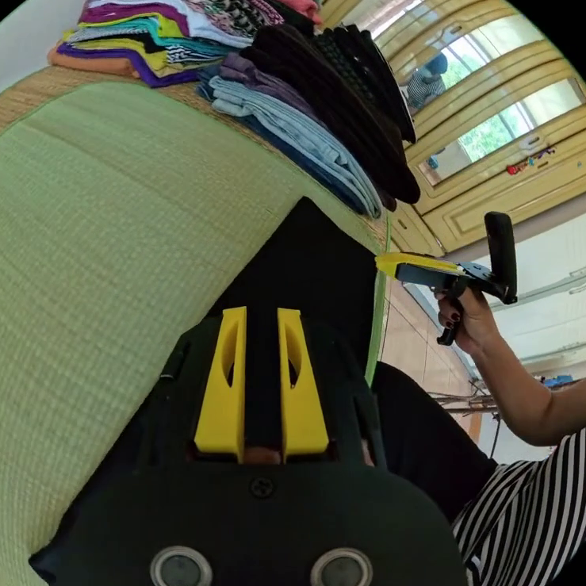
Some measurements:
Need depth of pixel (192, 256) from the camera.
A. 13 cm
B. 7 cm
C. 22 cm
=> C.
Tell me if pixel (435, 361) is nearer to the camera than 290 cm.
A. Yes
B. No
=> A.
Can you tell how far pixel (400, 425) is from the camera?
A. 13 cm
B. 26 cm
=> B.
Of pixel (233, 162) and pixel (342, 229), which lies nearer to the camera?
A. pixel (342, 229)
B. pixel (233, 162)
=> B.
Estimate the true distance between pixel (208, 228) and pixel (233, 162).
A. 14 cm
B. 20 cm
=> A.
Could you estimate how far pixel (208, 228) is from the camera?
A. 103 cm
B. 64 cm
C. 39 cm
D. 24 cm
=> D.
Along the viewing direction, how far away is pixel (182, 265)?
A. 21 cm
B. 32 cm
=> A.
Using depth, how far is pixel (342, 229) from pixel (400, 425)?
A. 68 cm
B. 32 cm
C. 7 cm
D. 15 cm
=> B.
